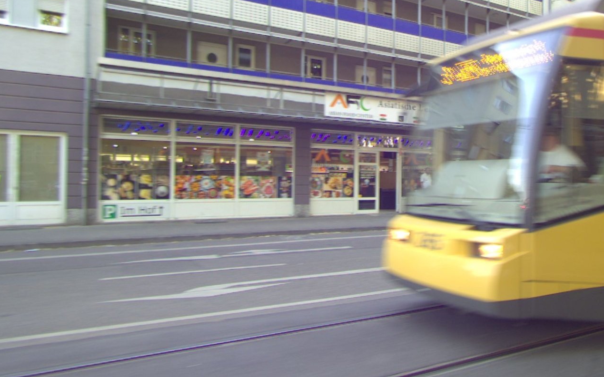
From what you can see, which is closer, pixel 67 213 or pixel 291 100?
pixel 67 213

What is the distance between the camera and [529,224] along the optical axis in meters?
4.07

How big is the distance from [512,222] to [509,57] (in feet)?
5.67

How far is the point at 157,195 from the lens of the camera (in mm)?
14462

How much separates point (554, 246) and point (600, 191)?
0.72 meters

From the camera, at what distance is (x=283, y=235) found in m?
13.4

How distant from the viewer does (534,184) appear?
4307 mm

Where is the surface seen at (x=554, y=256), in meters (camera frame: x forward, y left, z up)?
(3.87, -2.19, -0.57)

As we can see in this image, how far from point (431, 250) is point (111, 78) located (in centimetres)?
1176

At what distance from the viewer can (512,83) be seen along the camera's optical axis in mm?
4460

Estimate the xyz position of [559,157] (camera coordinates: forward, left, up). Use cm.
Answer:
(474, -274, 32)

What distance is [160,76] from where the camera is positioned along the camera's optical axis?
13.3m

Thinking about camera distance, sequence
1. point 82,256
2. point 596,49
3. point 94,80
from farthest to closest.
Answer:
point 94,80, point 82,256, point 596,49

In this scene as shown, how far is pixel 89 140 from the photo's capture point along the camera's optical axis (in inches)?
535

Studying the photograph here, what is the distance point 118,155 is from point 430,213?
29387 mm

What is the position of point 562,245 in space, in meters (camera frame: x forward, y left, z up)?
(3.88, -2.26, -0.48)

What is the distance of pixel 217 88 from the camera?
14968mm

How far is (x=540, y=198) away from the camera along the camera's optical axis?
399 centimetres

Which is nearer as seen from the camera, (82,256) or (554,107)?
(554,107)

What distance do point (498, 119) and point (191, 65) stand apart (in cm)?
1179

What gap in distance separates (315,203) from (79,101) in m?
7.80

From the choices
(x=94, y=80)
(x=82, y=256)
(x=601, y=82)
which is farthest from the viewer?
(x=94, y=80)

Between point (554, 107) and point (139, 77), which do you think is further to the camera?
point (139, 77)
